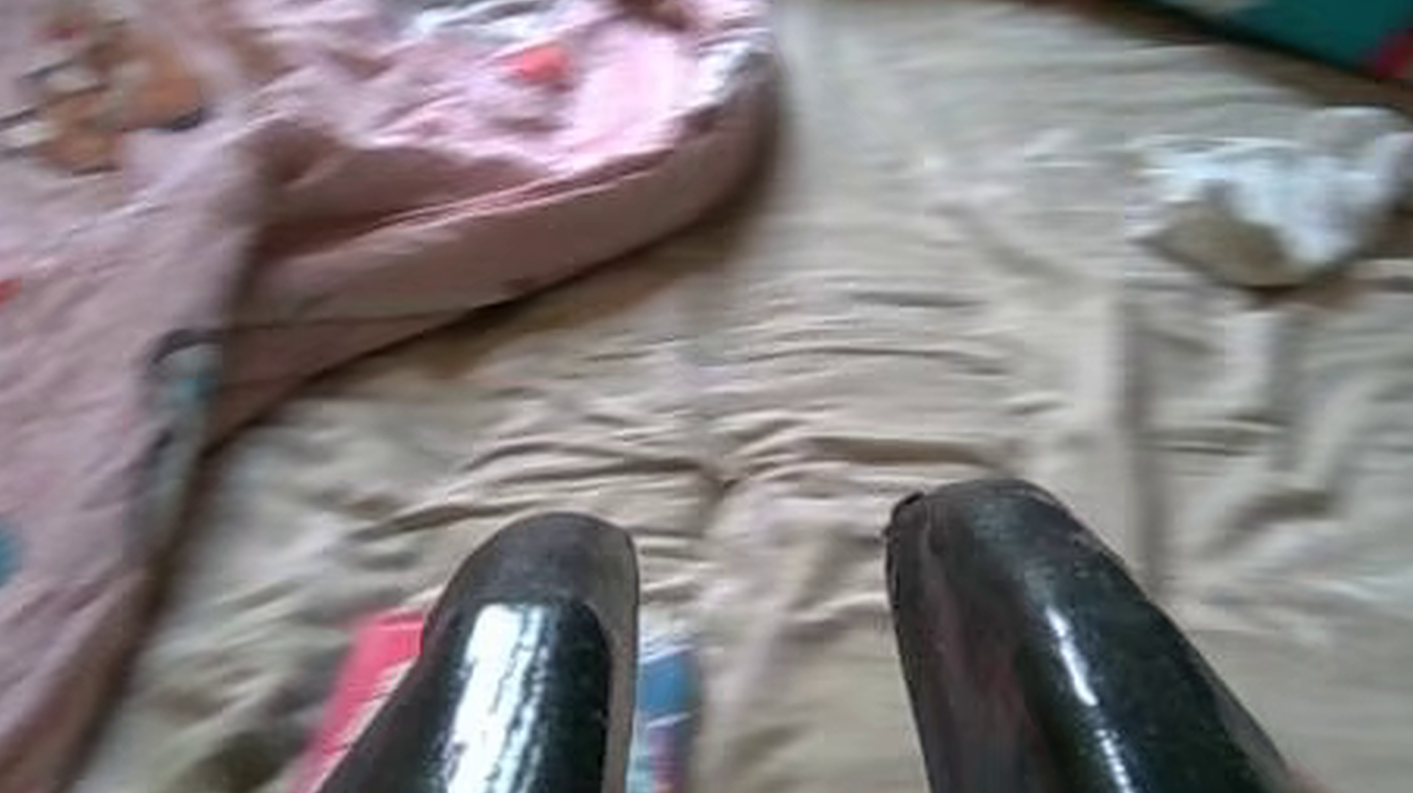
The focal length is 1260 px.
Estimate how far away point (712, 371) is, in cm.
69.5
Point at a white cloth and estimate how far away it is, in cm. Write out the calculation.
Location: (1264, 214)
Endpoints: (1134, 226), (1412, 181)
Size in pixels = sqrt((1412 - 1134)^2 + (226 - 181)^2) = 282 px
True size: about 17.1 cm
Depth = focal length * true size / size in pixels = 1260 * 17.1 / 282 = 76.4 cm
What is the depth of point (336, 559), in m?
0.588
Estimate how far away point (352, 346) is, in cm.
70.5
